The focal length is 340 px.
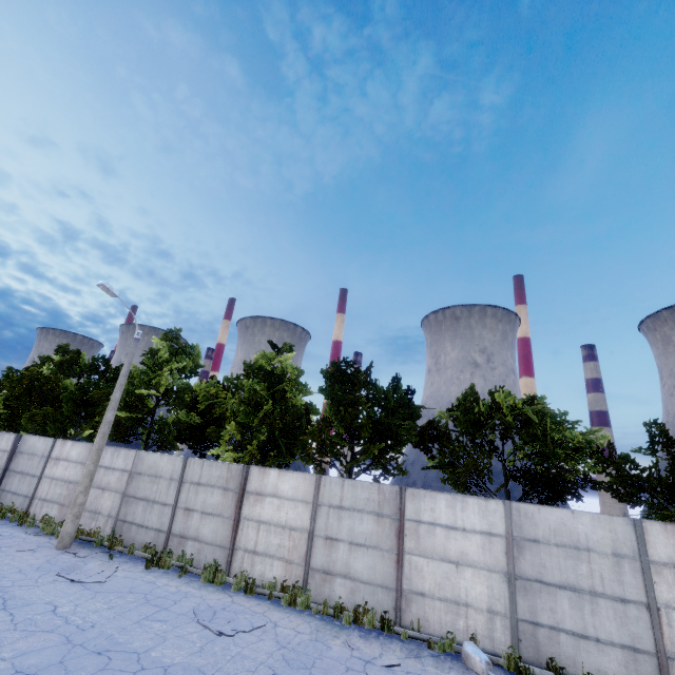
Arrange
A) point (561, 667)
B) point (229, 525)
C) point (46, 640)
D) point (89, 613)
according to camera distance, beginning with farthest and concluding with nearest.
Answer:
point (229, 525) > point (89, 613) > point (561, 667) > point (46, 640)

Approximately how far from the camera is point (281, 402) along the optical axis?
671 inches

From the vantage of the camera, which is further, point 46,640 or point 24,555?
point 24,555

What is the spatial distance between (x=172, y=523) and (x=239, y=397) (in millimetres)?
6602

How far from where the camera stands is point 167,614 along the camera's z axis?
8.80m

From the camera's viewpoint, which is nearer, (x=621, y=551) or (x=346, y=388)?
(x=621, y=551)

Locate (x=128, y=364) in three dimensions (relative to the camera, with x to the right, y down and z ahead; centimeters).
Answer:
(-947, 122, 1527)

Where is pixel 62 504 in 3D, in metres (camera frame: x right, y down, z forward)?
(-12.89, 7.84, 15.84)

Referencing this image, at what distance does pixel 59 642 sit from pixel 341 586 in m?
7.03

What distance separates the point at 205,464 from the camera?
13758 millimetres

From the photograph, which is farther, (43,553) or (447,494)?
(43,553)

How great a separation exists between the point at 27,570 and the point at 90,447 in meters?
6.88

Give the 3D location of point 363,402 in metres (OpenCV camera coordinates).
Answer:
(1.18, 2.95, 15.38)

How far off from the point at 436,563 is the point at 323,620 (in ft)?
11.8

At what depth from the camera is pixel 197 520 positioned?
513 inches

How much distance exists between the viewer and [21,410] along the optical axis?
949 inches

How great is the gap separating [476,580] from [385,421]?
7.24 meters

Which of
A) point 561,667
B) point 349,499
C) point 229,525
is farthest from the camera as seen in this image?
point 229,525

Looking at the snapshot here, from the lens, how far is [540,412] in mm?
15102

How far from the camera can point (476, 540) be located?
9773 mm

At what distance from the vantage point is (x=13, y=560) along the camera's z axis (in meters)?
11.1

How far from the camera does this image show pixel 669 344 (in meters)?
71.9

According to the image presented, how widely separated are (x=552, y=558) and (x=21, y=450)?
24683mm
